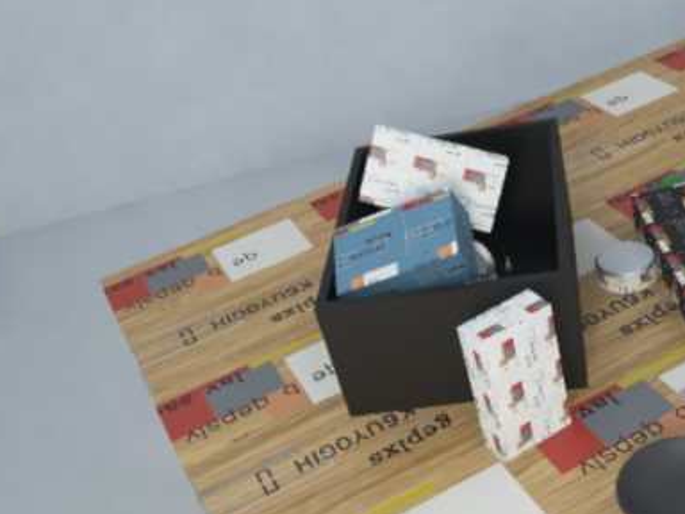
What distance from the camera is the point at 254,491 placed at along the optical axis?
122.7 cm

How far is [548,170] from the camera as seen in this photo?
1495 millimetres

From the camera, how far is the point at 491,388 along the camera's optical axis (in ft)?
3.592

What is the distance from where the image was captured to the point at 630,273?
4.364 ft

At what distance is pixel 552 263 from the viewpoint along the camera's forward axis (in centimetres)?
145.1

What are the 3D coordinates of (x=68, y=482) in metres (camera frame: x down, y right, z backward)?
(0.589, -0.705, -2.783)

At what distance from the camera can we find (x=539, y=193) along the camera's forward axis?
1519 millimetres

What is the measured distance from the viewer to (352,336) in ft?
4.002

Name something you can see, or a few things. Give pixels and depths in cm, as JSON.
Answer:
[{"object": "can", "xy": [627, 268], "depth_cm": 134.0}, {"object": "box", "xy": [516, 373], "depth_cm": 110.3}]

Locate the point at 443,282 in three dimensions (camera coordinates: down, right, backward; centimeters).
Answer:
(3.1, 12.0, -122.0)

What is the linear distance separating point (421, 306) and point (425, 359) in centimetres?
8.0

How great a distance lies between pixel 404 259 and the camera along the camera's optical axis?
1.207m
